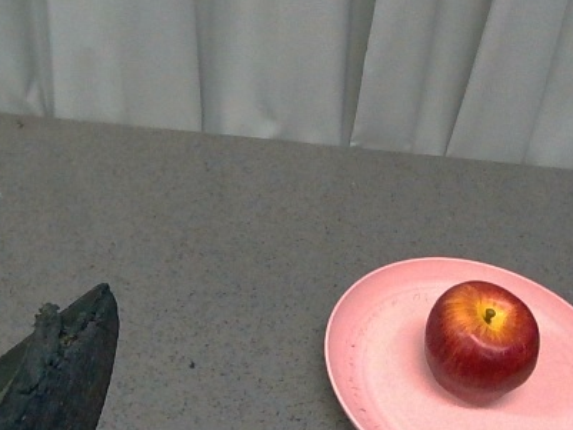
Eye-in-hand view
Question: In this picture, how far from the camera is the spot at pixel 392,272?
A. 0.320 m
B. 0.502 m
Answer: B.

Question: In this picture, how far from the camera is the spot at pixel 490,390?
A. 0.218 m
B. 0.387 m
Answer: B.

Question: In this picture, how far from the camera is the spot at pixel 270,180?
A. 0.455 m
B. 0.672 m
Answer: B.

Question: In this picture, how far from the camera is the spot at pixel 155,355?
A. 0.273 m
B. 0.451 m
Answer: B.

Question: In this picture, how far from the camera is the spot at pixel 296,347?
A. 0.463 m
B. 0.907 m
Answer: A.

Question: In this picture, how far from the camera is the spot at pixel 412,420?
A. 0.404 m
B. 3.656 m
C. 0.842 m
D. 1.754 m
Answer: A.

